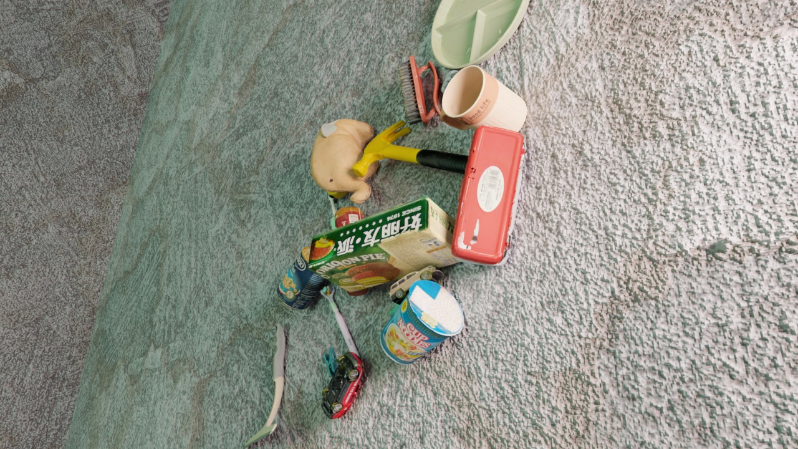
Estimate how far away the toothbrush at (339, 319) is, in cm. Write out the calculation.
Edge pixels: (325, 286), (358, 355)
Real size parallel to the image plane: about 14.4 cm
Size in the image = sqrt((358 - 325)^2 + (355 - 286)^2) = 76 px
Focal length: about 570 px
Depth = focal length * real size / size in the image = 570 * 14.4 / 76 = 108.0 cm
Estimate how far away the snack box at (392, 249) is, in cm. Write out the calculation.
Edge pixels: (309, 268), (454, 226)
Real size parallel to the image plane: about 24.2 cm
Size in the image = sqrt((454 - 309)^2 + (268 - 226)^2) = 151 px
Depth = focal length * real size / size in the image = 570 * 24.2 / 151 = 91.4 cm
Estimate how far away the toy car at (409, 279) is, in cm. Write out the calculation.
Edge pixels: (390, 297), (440, 270)
Real size parallel to the image plane: about 9.0 cm
Size in the image = sqrt((440 - 390)^2 + (297 - 270)^2) = 57 px
Depth = focal length * real size / size in the image = 570 * 9.0 / 57 = 90.0 cm
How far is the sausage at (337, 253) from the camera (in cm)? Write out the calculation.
Edge pixels: (337, 229), (337, 284)
Real size parallel to the image plane: about 11.0 cm
Size in the image = 284 - 229 = 55 px
Depth = focal length * real size / size in the image = 570 * 11.0 / 55 = 114.0 cm
